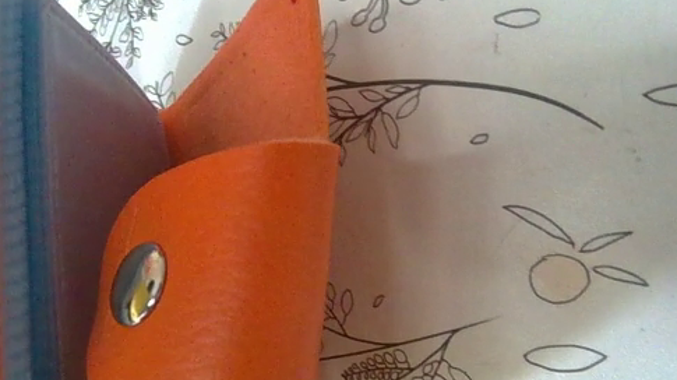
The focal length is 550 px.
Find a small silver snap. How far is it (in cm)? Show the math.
Pixel: (137, 288)
Opposite edges: (125, 324), (152, 243)
Size in pixels = sqrt((152 - 125)**2 + (324 - 243)**2) = 85 px
Actual size ~ 1.0 cm
Depth = focal length * actual size / size in pixels = 550 * 1.0 / 85 = 6.5 cm
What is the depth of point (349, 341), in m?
0.106
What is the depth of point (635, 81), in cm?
7.7
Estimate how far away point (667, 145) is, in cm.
7.5
